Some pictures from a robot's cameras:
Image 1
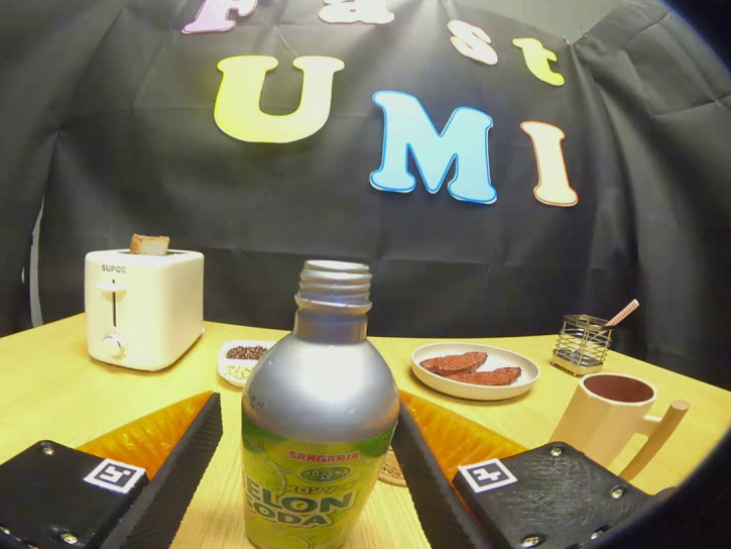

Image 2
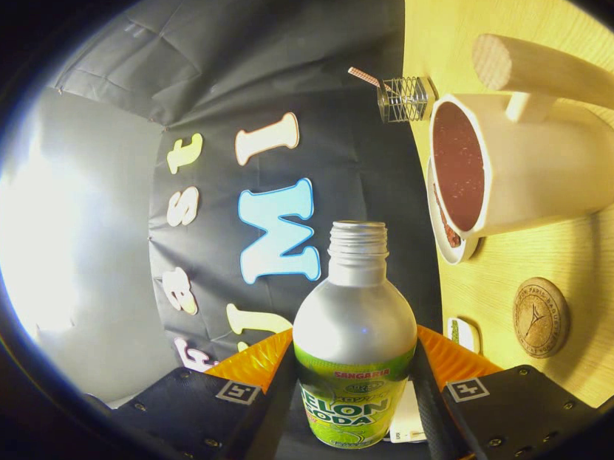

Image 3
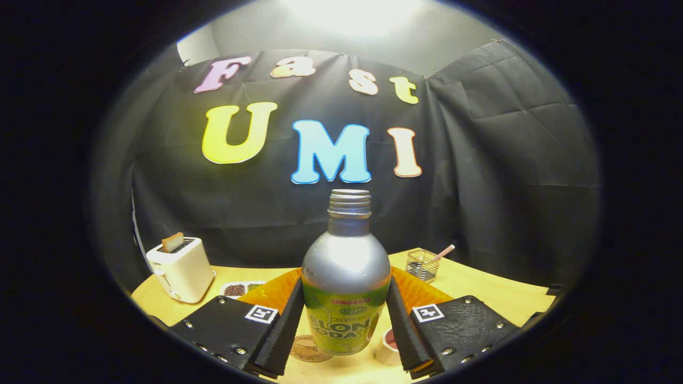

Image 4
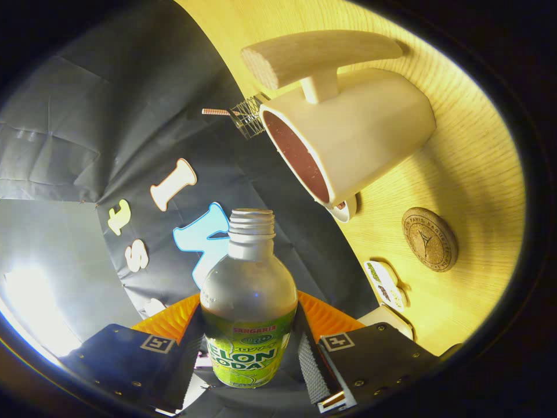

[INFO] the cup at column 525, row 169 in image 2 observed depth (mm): 58
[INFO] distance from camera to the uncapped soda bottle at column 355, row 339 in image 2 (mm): 90
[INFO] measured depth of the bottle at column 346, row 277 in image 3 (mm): 91
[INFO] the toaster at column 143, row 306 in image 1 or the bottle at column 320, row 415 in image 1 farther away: toaster
